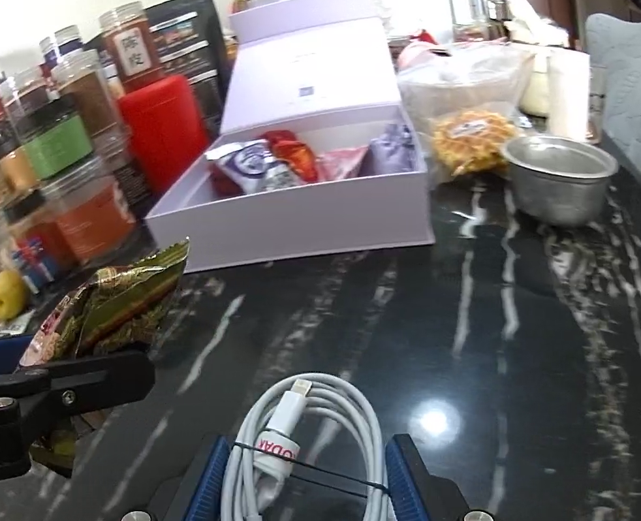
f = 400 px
Question: is the camera less than 260 millimeters away from the yellow fruit
Yes or no?
Answer: No.

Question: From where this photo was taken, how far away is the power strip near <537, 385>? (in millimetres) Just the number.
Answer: Not in this picture.

Question: Need depth of the spot at pixel <335, 231> from the camera. (in millimetres) Just the number.
Answer: 299

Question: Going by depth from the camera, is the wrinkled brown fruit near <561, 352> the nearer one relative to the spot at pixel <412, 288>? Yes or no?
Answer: Wrinkled brown fruit not visible.

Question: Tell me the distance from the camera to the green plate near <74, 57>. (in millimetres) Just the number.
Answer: Not in the image.

Question: Is a lavender box visible? Yes or no?
Answer: Yes.

Question: Do you have the worktop in sight? Yes or no?
Answer: Yes.

Question: Where along the depth axis is the spot at pixel <228, 272>, counting from the camera? (in millimetres) Just the number.
Answer: 320

